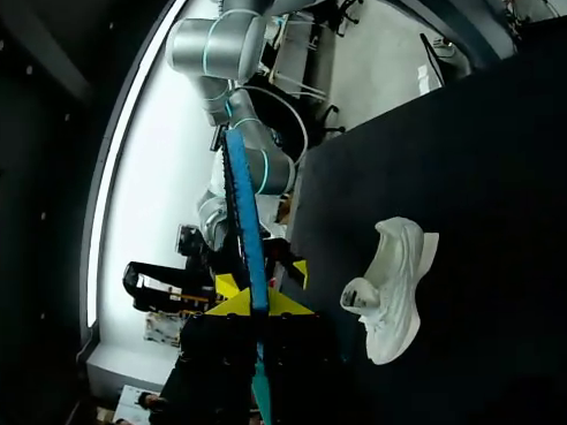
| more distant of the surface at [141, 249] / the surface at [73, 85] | the surface at [141, 249] |
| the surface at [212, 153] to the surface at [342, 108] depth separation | 70 centimeters |
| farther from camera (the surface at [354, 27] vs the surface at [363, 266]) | the surface at [354, 27] |
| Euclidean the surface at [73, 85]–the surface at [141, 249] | 230 centimeters |
